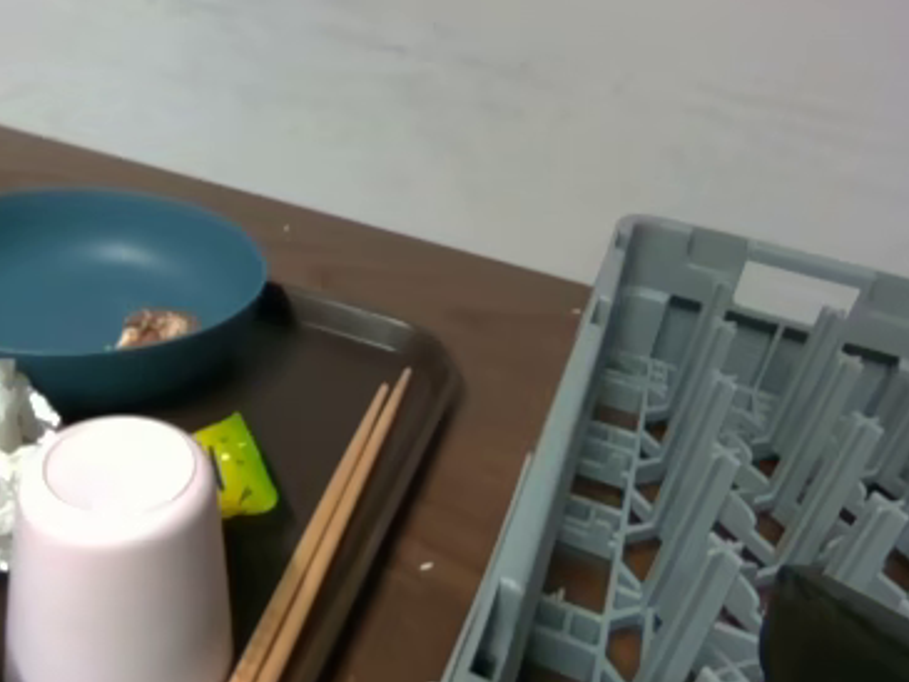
How far to go forward till I'm level with the round pale blue bowl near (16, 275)? Roughly is fine.
37 cm
Should the jaws be shifted right to match up with the round pale blue bowl?
Nope
